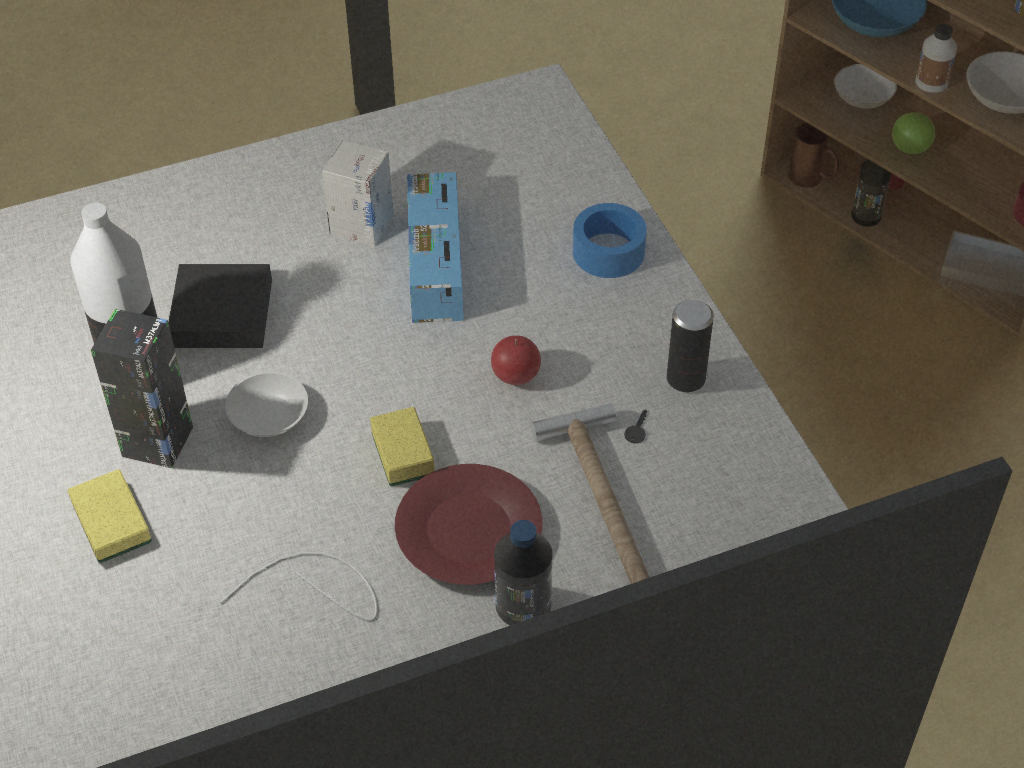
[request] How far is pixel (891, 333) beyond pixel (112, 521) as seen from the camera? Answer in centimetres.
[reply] My estimate is 110 cm.
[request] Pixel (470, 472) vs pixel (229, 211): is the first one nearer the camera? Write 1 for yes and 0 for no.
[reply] 1
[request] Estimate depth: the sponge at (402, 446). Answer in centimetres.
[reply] Roughly 219 cm.
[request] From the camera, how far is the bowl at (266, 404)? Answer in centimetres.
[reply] Somewhere near 227 cm.
